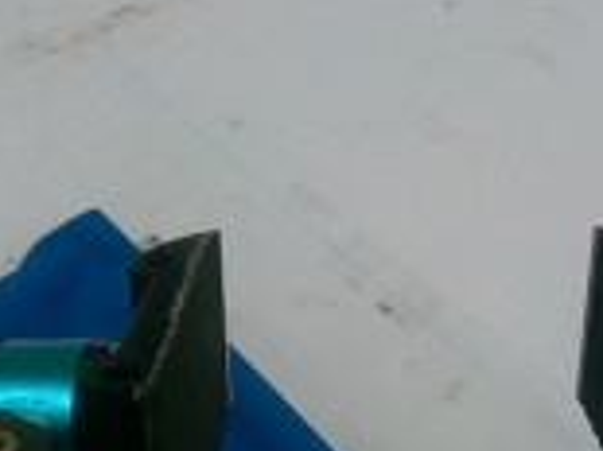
[INFO] the spot at pixel (227, 215) camera distance: 26.7 cm
[INFO] viewer distance to the spot at pixel (492, 347): 22.6 cm
[INFO] depth reading for the spot at pixel (488, 363): 22.2 cm
[INFO] Euclidean the spot at pixel (492, 347)–the spot at pixel (157, 394): 16.1 cm
